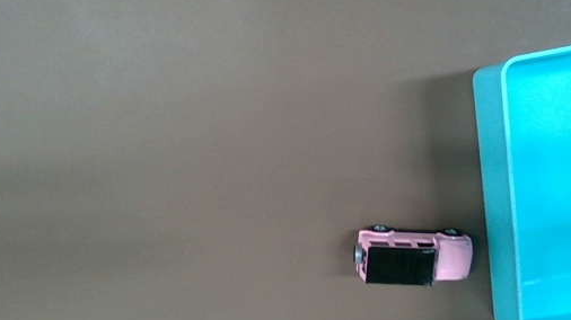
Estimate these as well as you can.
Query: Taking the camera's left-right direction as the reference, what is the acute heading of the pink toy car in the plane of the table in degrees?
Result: About 2 deg.
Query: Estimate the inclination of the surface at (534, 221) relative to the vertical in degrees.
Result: About 89 deg.
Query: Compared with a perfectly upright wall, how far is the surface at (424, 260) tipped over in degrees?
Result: About 87 deg.
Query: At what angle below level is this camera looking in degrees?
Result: About 78 deg.
